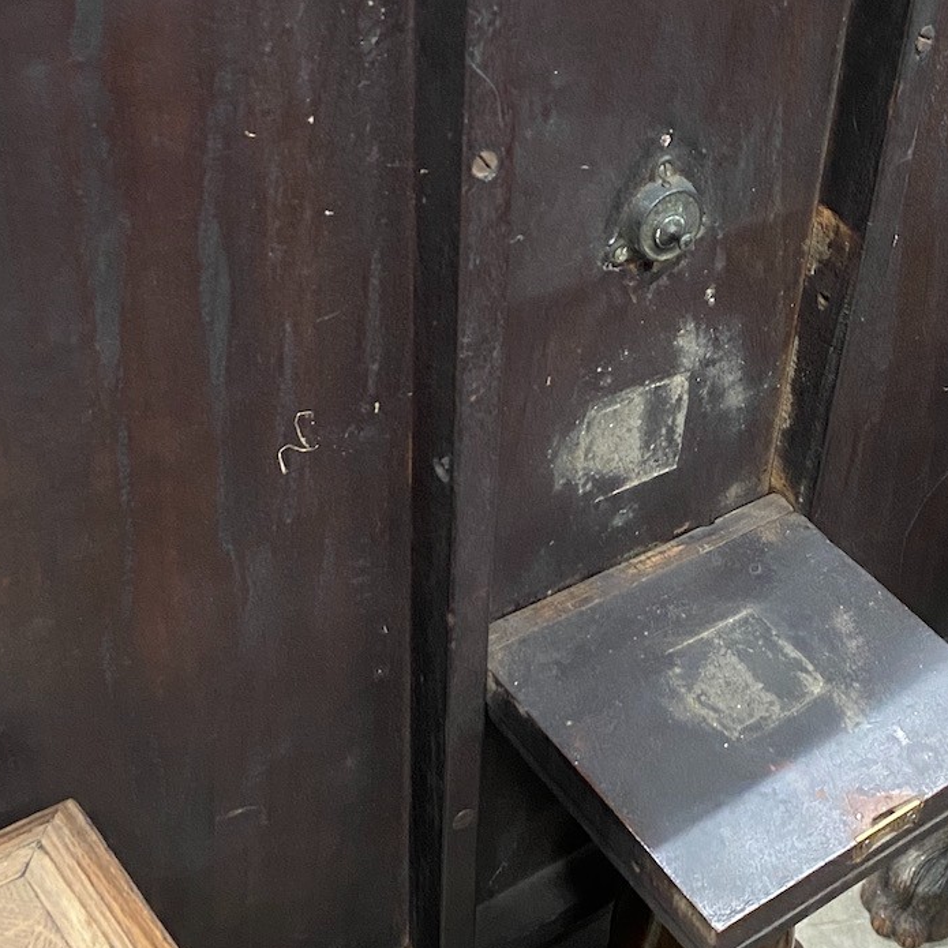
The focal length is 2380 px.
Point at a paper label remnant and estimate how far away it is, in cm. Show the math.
Pixel: (739, 677)
Opposite edges: (666, 682), (823, 677)
Size in pixels = √((823 - 666)² + (682 - 677)²) = 157 px
Actual size ≈ 7.5 cm
Depth = focal length × actual size / size in pixels = 2380 × 7.5 / 157 = 113.7 cm
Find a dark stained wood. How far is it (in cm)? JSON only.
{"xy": [458, 332], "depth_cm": 100.2}
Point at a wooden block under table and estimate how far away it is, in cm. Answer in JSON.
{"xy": [746, 723], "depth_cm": 113.0}
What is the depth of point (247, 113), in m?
0.92
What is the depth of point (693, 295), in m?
1.13
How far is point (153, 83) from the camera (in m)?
0.89
